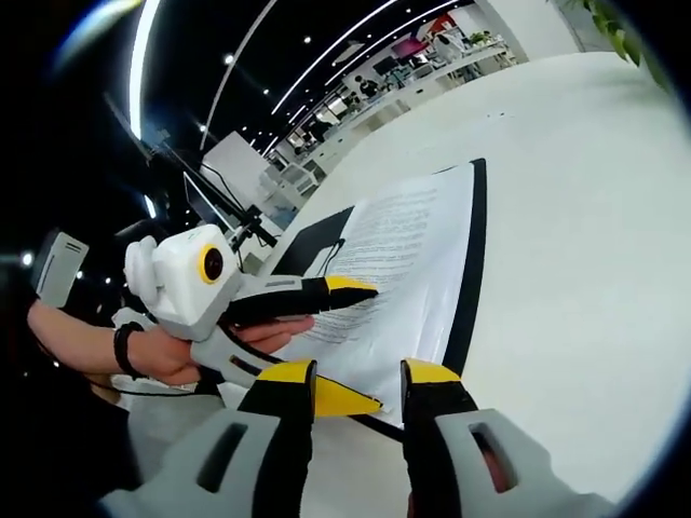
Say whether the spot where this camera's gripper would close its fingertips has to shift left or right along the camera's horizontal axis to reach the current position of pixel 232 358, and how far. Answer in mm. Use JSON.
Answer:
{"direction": "left", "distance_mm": 85}

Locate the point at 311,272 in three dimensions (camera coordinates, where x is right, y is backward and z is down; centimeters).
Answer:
(-6.8, -36.5, 1.4)

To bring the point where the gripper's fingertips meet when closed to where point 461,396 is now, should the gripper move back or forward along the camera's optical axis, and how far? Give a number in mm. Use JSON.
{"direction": "back", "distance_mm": 55}

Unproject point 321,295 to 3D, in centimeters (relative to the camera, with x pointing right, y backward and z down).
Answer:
(-2.9, -20.0, 2.8)

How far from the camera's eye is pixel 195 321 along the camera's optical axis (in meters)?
0.12

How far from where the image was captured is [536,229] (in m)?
0.14

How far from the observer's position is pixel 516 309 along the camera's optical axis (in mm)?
120

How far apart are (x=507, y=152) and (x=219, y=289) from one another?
1.126 ft

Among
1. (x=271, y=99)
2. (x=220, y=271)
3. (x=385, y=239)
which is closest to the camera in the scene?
(x=220, y=271)

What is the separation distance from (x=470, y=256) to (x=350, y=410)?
148 mm

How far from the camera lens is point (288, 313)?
202 mm

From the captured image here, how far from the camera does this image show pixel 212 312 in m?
0.14

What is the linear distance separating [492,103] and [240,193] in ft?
14.64

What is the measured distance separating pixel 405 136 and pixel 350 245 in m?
0.44

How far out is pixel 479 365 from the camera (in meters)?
0.12

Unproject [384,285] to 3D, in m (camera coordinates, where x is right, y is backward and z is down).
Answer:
(0.029, -0.215, 0.020)

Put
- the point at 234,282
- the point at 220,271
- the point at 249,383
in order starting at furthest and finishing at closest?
1. the point at 234,282
2. the point at 220,271
3. the point at 249,383

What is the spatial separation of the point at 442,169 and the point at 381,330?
25.2cm

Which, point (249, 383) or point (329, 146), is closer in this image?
point (249, 383)

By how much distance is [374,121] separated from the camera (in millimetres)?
2681

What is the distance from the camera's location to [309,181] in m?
3.20

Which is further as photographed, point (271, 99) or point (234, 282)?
point (271, 99)

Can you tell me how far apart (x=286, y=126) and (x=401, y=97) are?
396.6cm

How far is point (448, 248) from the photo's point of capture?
0.19 m

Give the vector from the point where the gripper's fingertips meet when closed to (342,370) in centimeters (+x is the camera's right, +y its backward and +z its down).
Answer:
(-1.3, -5.0, 2.7)

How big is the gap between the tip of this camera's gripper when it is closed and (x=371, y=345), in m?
0.05

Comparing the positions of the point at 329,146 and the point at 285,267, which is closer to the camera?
the point at 285,267
